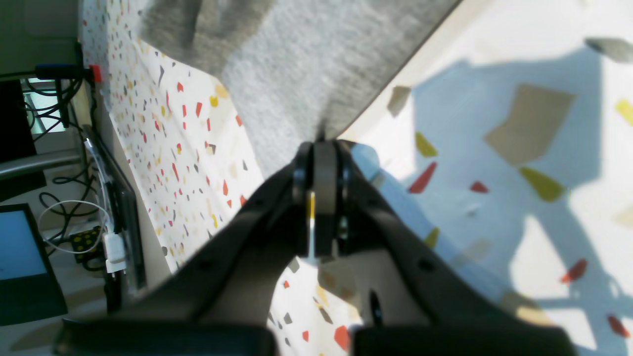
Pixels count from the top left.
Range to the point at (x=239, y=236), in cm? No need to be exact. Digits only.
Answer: 7
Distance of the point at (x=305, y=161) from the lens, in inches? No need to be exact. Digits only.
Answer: 4
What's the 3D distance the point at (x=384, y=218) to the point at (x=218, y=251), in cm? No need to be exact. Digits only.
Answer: 5
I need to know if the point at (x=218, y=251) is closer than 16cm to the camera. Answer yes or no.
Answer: yes
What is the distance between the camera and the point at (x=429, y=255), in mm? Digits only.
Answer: 68
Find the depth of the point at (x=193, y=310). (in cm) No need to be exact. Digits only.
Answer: 5
